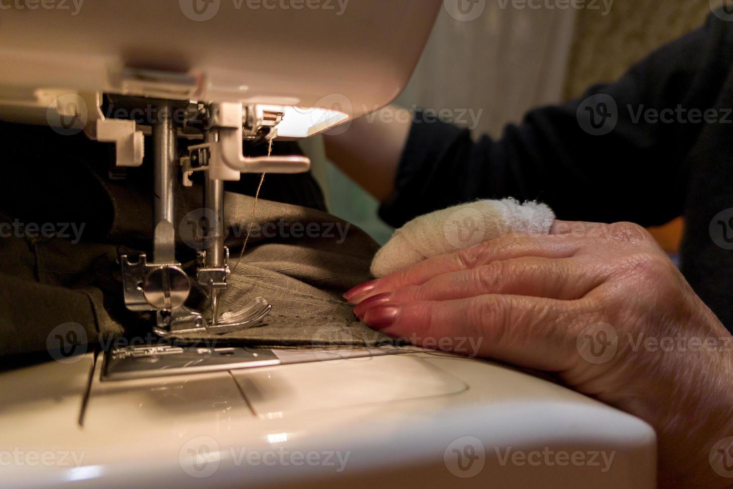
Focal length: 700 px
The white gauze bandage and the spot at pixel x=146, y=10: which of them is farther from the lens?
The white gauze bandage, I'd say.
Less than 10 cm between the lens and the presser foot?
nope
Please tell me the depth of the spot at pixel x=445, y=284 as seen from the camera.
Maybe 21.4 cm.
What's the depth to the spot at pixel x=681, y=373?
Estimated at 19.9 cm.
please estimate depth for the spot at pixel x=493, y=285
20.8 cm from the camera.
Calculate the distance from the spot at pixel x=445, y=284 to the presser foot at pixel x=201, y=325.
Approximately 7.4 cm.
